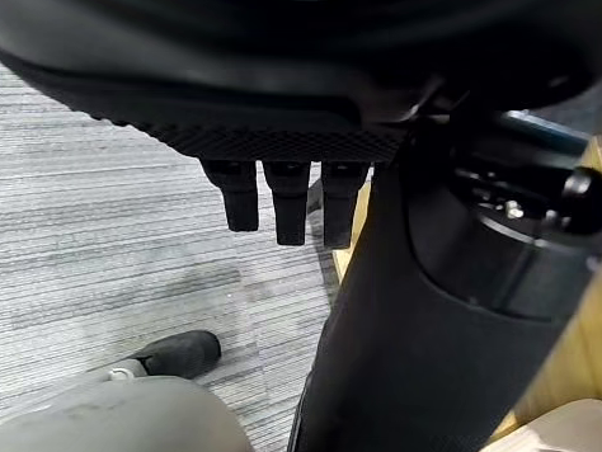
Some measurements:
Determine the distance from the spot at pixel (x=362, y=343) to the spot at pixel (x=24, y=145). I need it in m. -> 0.632 meters
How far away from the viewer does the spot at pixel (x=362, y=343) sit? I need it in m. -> 0.060 meters
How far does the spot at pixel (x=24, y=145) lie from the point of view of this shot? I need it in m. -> 0.548 meters
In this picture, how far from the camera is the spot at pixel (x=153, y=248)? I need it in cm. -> 56.6 centimeters
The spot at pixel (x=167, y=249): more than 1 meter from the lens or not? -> nope
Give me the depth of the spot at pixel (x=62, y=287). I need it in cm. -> 53.7 centimeters
